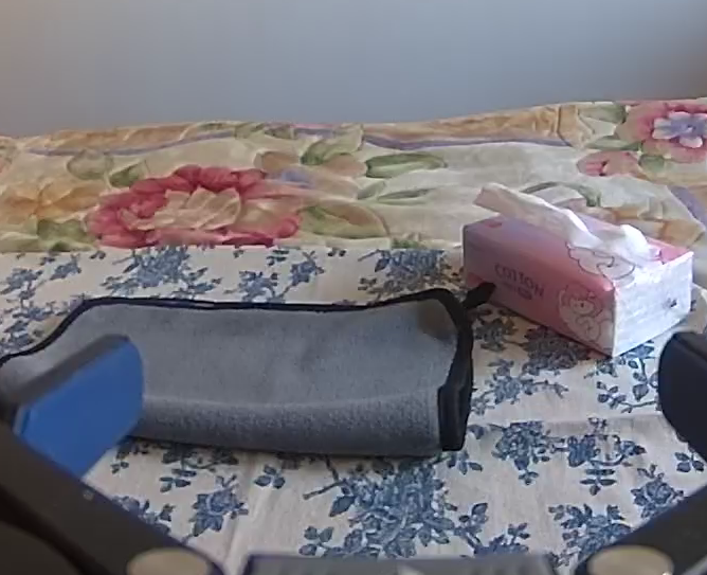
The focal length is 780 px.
Measured from the camera, pixel x=359, y=279 is 65 centimetres away.
Measured from the camera, pixel x=391, y=331 is 54 centimetres away.
The photo places pixel x=3, y=149 at a depth of 110 centimetres.
Pixel x=107, y=132 lies at a distance from pixel x=3, y=149 of about 17 centimetres.
The vector from pixel x=213, y=174 to pixel x=499, y=159 has a length of 36 centimetres.
Of pixel x=107, y=132 and pixel x=213, y=174, nearest the camera position is pixel x=213, y=174.
